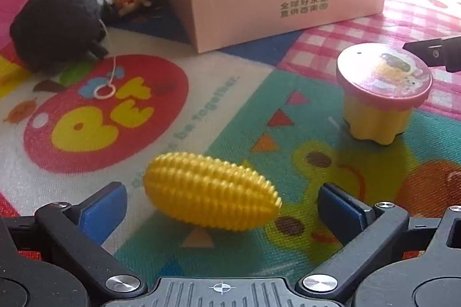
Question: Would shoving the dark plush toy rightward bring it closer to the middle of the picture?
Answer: Yes.

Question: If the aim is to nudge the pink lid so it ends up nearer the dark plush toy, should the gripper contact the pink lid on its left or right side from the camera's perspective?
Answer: Right.

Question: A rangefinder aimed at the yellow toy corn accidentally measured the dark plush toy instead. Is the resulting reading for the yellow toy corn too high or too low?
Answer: Too high.

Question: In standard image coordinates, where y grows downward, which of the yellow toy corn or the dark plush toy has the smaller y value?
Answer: The dark plush toy.

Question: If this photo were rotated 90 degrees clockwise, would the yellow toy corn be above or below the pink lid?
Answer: Above.

